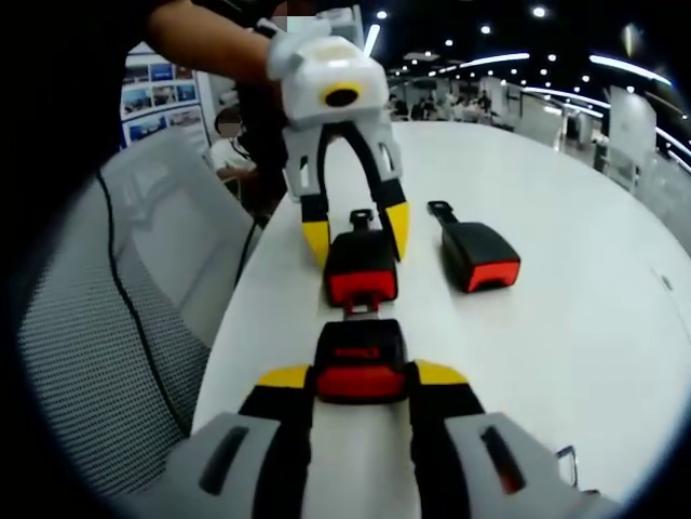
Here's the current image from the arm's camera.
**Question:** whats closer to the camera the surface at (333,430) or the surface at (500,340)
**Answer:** the surface at (333,430)

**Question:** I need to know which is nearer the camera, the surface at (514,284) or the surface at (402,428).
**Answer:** the surface at (402,428)

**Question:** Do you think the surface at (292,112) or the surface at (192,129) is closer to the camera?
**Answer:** the surface at (292,112)

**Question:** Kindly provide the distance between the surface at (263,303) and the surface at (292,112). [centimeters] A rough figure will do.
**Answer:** 15 centimetres

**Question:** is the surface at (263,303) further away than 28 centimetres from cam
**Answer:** nope

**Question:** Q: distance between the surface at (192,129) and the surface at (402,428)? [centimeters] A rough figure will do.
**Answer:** 224 centimetres

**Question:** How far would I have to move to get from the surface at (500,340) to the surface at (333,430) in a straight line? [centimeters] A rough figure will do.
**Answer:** 12 centimetres

